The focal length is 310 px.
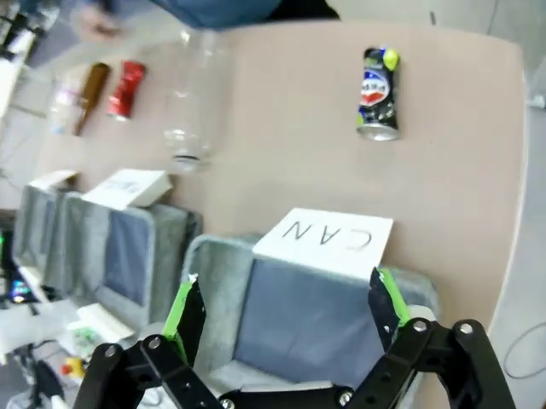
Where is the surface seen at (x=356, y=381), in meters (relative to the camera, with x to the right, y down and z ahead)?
(0.108, 0.223, 0.352)

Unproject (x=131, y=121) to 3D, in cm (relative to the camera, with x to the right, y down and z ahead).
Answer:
(-29.7, -18.5, 58.8)

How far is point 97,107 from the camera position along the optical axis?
658mm

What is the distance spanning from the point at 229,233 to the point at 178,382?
1.236 feet

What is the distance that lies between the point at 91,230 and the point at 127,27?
7.810 feet

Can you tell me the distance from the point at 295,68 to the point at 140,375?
1.455ft

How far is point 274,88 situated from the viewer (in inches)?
17.63

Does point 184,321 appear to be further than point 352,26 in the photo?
No

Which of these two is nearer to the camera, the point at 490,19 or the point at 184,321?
the point at 184,321

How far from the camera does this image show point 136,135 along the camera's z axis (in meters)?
0.574

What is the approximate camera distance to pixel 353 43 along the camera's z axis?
15.69 inches

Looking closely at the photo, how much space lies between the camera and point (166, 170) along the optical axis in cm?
52.6

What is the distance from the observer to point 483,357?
3.18 inches

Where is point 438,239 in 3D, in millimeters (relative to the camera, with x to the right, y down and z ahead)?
(197, 36, 334)

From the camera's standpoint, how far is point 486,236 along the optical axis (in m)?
0.308

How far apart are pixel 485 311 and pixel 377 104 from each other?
282mm

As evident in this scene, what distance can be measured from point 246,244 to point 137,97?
0.460m

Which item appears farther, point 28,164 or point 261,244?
point 28,164

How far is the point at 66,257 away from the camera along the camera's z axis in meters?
0.524

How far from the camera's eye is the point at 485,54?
1.030 ft

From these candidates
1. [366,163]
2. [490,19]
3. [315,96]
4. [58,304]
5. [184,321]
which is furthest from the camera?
[490,19]

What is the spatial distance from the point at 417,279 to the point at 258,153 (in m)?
0.282

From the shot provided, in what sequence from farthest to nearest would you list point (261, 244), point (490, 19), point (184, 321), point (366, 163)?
point (490, 19), point (366, 163), point (261, 244), point (184, 321)
